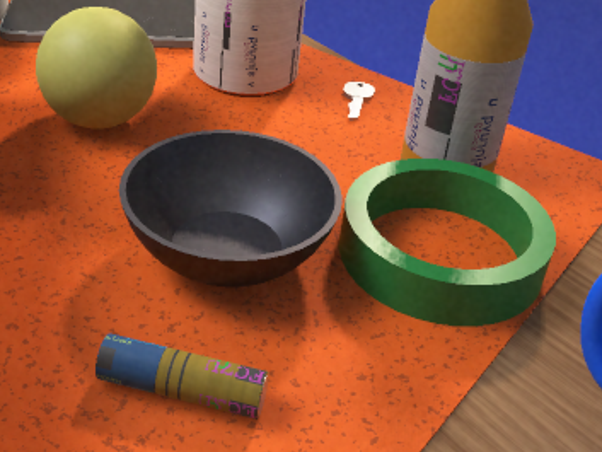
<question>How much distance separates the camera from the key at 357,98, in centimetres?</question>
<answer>54.9 cm from the camera.</answer>
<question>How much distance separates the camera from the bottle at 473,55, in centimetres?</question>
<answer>43.6 cm from the camera.</answer>
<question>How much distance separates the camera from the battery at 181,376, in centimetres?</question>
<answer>34.0 cm from the camera.</answer>
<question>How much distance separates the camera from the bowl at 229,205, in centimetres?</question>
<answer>44.4 cm from the camera.</answer>
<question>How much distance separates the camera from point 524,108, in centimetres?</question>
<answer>234.9 cm from the camera.</answer>
